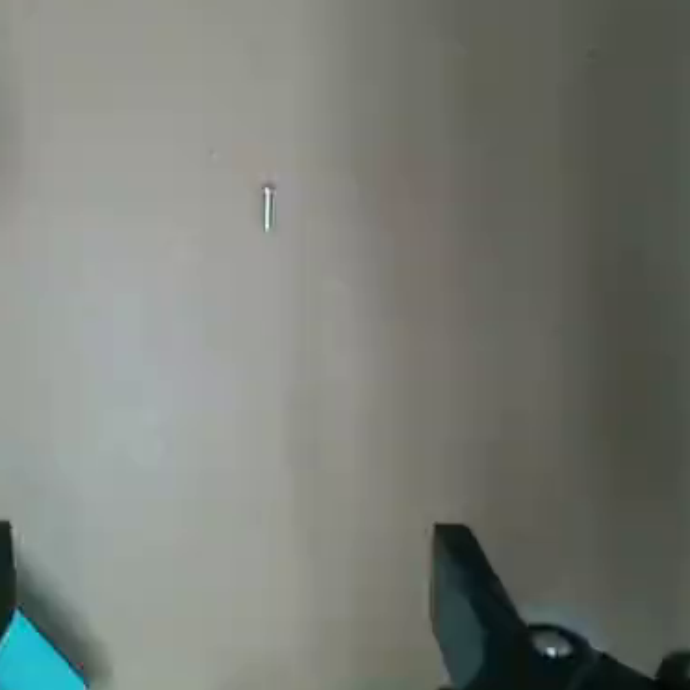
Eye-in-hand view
remaining fingertip advance to the long screw at <269, 206>, in cm? Answer: 42.9 cm.
Vertical offset of the long screw at <269, 206> w.r.t. gripper axis, end-effector frame. I need it in cm. Answer: 7.2 cm up.
Please report the left/right offset of the long screw at <269, 206> from the gripper. I need it in cm. Answer: 0.5 cm right.
